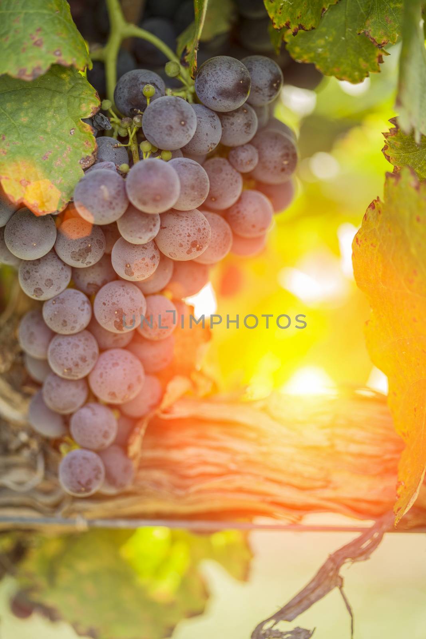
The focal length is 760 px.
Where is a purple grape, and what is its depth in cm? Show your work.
Pixel: (101, 197)
Opposite edges: (96, 223), (105, 169)
Size in pixels = √((105 - 96)² + (223 - 169)²) = 55 px
Real size ≈ 1.4 cm
Distance = focal length × real size / size in pixels = 760 × 1.4 / 55 = 19.3 cm
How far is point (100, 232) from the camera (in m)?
0.206
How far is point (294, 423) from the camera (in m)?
0.254
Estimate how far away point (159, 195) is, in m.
0.188
